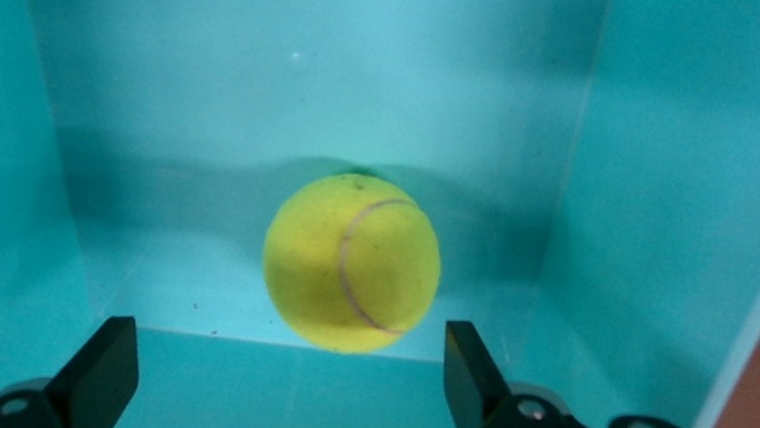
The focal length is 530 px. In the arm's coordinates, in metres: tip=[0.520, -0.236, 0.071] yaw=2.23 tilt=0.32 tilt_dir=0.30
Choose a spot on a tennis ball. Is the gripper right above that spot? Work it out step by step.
Tennis ball: at (351, 262)
Going straight down, the gripper lands at: (301, 306)
Gap right in the image ≈ 0.017 m
Gap up in the image ≈ 0.019 m
Image right, in the arm's axes = (cos(yaw), sin(yaw)) = (cos(2.23), sin(2.23)) = (-0.612, 0.790)
Image up, in the arm's axes = (-sin(yaw), cos(yaw)) = (-0.790, -0.612)
Move = gap right · image right + gap up · image up = 0.017 · (-0.612, 0.790) + 0.019 · (-0.790, -0.612) = (-0.025, 0.002) m
Goal = tip + move = (0.520, -0.236) + (-0.025, 0.002) = (0.495, -0.234) m
Distance to move = √((-0.025)² + 0.002²) = 0.025 m
Lined up (within 0.02 m)? 0.025 ≥ 0.02, so no
